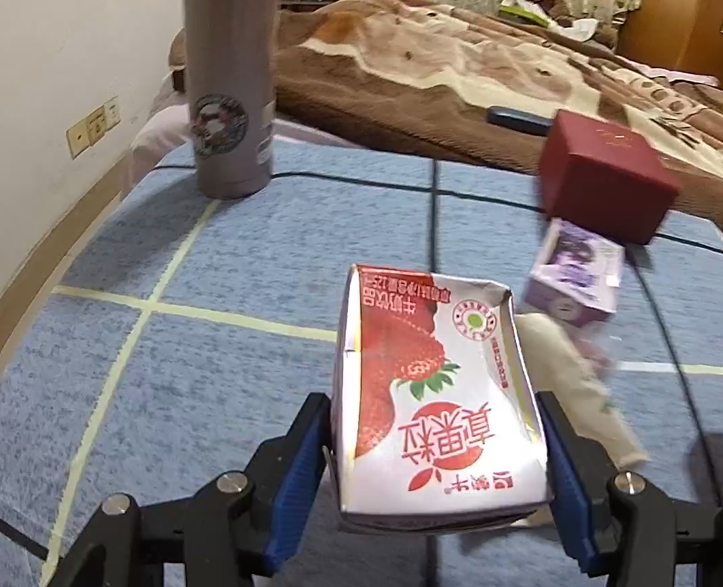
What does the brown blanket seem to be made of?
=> It seems to be made of soft, plush fabric.
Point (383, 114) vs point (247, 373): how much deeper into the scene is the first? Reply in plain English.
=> The gap is 30.9 centimeters.
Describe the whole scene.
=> A gripper holds a strawberry drink carton over a blue surface with pale and dark lines. A tall bottle stands at the back left, while a dark red box, a small purple and white carton and a pale packet lie on the right. Behind them is a brown and cream patterned blanket, with a white wall on the left.
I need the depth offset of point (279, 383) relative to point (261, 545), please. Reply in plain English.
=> The gap is 13.3 centimeters.
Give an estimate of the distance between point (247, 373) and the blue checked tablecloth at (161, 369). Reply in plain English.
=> About 4.8 centimeters, straight-line.
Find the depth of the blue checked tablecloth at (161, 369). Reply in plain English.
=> I'd say 19.7 centimeters.
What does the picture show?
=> A gripper with blue and black jaws holds a small red and white drink carton with a strawberry on it above a blue table covering.
